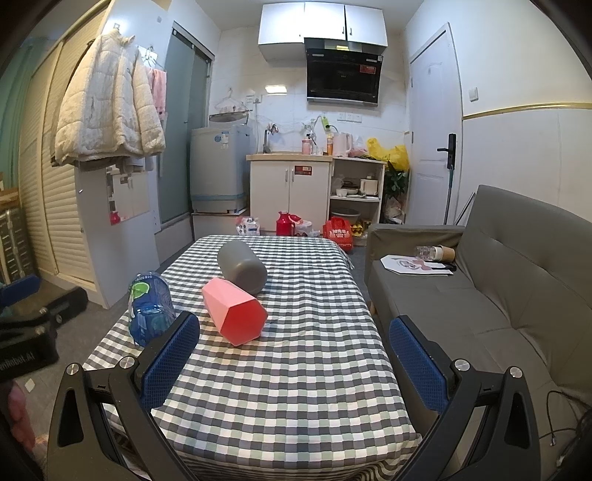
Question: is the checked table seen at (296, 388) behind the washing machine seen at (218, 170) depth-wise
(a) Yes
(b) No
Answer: b

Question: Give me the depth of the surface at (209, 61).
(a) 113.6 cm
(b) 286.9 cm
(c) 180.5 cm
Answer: c

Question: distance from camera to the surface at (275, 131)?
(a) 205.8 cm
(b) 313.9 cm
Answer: a

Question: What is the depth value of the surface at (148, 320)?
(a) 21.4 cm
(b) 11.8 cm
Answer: a

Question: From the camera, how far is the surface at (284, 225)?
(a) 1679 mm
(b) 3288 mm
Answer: a

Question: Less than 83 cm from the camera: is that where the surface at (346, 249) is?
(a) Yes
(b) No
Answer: b

